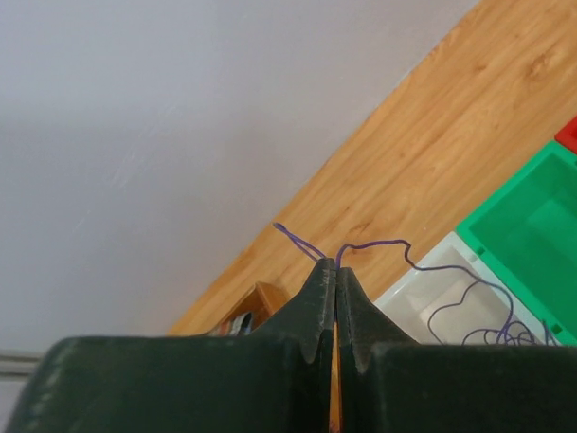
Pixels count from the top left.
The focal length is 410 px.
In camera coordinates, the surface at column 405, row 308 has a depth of 16 inches.
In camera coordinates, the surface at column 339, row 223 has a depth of 22 inches.
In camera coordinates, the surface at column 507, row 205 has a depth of 14 inches.
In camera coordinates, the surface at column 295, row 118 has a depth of 22 inches.
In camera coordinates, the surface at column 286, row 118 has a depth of 22 inches.
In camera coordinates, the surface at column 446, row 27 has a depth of 22 inches.
